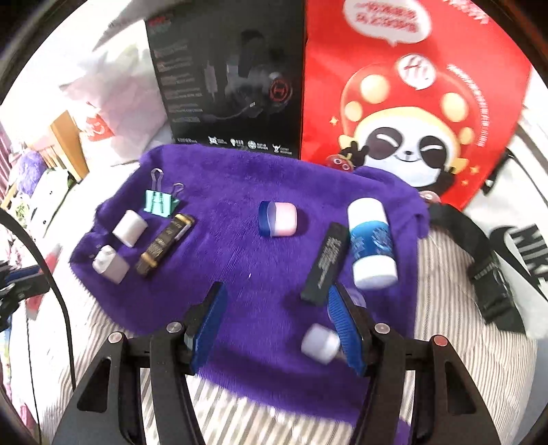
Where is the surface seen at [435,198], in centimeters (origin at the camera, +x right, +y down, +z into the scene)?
(18.7, -4.1, 19.7)

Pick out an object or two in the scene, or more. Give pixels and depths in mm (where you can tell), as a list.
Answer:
- white Nike bag (513, 240)
- small white cap (320, 342): 125 mm
- black stick (324, 264): 168 mm

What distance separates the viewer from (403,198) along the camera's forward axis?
0.573 feet

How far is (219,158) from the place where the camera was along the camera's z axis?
0.754 feet

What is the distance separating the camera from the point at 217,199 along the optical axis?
227mm

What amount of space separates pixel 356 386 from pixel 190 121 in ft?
1.174

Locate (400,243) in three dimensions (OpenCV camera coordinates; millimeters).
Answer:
(111, 10, 170)

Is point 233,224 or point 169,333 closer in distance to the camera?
point 169,333

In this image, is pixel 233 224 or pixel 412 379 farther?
pixel 233 224

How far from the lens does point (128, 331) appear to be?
0.479ft

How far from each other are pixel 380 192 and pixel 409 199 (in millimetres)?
30

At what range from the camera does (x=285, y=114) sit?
0.212 meters

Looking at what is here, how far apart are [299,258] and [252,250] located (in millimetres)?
43

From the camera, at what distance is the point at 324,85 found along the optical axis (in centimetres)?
15.8

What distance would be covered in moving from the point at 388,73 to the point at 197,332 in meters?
0.223

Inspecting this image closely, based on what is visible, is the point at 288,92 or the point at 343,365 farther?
the point at 288,92

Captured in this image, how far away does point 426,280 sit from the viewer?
170 millimetres

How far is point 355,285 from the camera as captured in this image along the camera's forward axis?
6.52 inches
